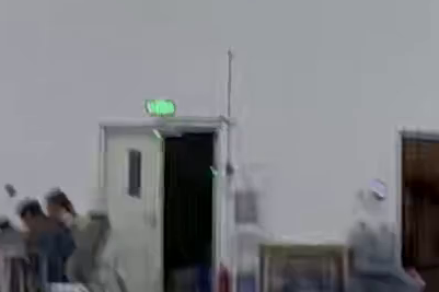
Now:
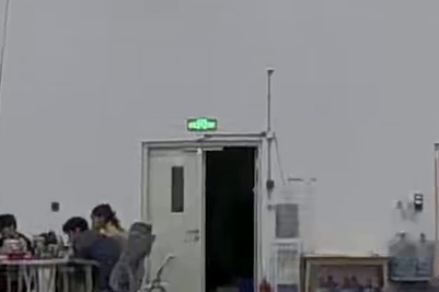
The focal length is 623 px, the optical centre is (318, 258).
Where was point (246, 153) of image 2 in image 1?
[206, 138]
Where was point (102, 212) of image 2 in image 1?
[57, 199]
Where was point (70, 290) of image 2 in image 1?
[26, 282]
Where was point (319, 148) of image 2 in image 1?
[280, 133]
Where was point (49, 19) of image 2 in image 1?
out of view
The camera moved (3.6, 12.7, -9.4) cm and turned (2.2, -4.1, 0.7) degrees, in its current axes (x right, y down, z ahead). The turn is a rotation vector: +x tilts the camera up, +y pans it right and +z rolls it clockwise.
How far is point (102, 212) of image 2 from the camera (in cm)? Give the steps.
Match in image 1: (57, 199)
Lens distortion: too large to triangulate
Estimated depth ≈ 554.2 cm
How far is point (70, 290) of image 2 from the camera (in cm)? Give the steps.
Match in image 1: (26, 282)
Lens distortion: too large to triangulate
Estimated depth ≈ 535.7 cm
